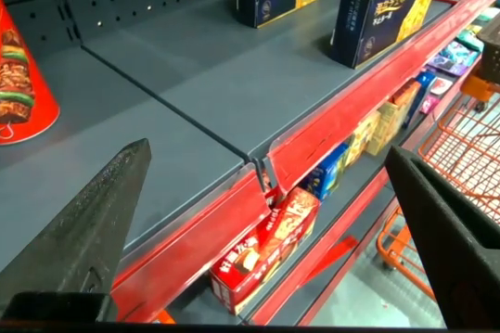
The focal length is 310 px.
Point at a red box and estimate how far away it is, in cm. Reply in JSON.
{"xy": [247, 267], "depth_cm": 50.6}
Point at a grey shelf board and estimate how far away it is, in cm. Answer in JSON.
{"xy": [245, 78], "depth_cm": 31.9}
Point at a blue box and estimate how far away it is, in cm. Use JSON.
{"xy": [319, 183], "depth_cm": 66.8}
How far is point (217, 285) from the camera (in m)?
0.529
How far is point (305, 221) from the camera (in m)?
0.596
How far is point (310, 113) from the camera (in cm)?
28.3
